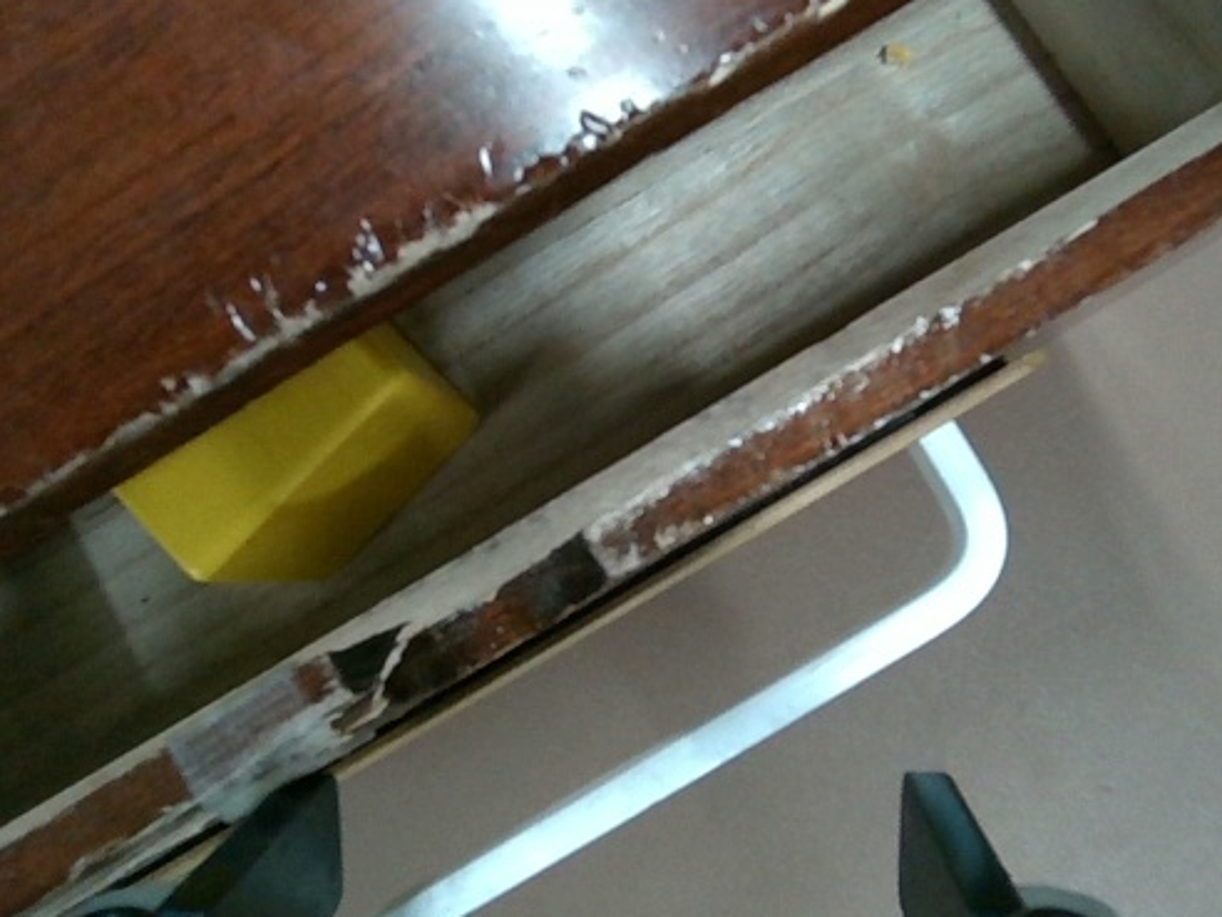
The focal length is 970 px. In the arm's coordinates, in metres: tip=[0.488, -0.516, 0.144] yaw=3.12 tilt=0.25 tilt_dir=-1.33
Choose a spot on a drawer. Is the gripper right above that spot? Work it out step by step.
Drawer: pixel (810, 277)
Going straight down, the gripper lands at: (680, 718)
Error right in the image ≈ 0.039 m
Error up in the image ≈ 0.108 m
Image right, in the arm's axes = (cos(yaw), sin(yaw)) = (cos(3.12), sin(3.12)) = (-1.000, 0.022)
Image up, in the arm's axes = (-sin(yaw), cos(yaw)) = (-0.022, -1.000)
Move = error right × image right + error up × image up = 0.039 × (-1.000, 0.022) + 0.108 × (-0.022, -1.000) = (-0.041, -0.107) m
New position = tip + move = (0.488, -0.516) + (-0.041, -0.107) = (0.447, -0.623) m
Length of the move = √((-0.041)² + (-0.107)²) = 0.115 m
Lined up (within 0.02 m)? 0.115 ≥ 0.02, so no
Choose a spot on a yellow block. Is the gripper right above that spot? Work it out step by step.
Yellow block: pixel (276, 498)
Going straight down, the gripper lands at: (680, 718)
Error right in the image ≈ -0.059 m
Error up in the image ≈ 0.058 m
Image right, in the arm's axes = (cos(yaw), sin(yaw)) = (cos(3.12), sin(3.12)) = (-1.000, 0.022)
Image up, in the arm's axes = (-sin(yaw), cos(yaw)) = (-0.022, -1.000)
Move = error right × image right + error up × image up = -0.059 × (-1.000, 0.022) + 0.058 × (-0.022, -1.000) = (0.058, -0.059) m
New position = tip + move = (0.488, -0.516) + (0.058, -0.059) = (0.546, -0.575) m
Length of the move = √(0.058² + (-0.059)²) = 0.083 m
Lined up (within 0.02 m)? 0.083 ≥ 0.02, so no
